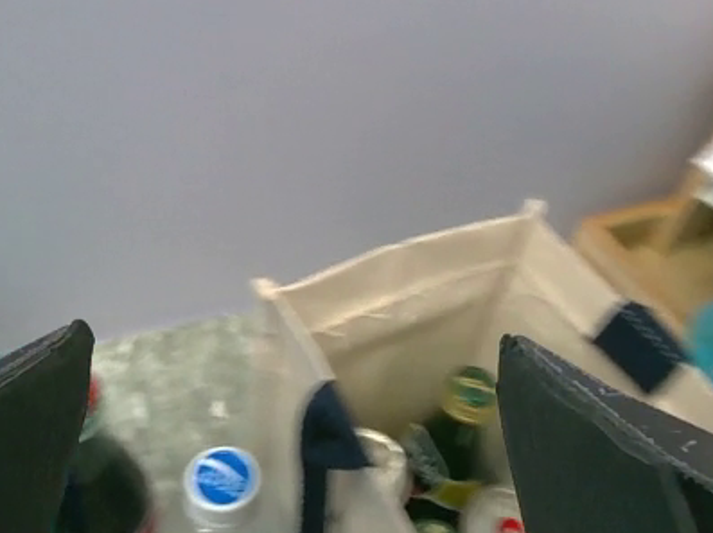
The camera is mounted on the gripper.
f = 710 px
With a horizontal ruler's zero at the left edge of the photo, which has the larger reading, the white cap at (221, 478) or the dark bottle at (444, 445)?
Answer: the dark bottle
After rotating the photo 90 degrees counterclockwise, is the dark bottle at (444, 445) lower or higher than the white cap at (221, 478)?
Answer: higher
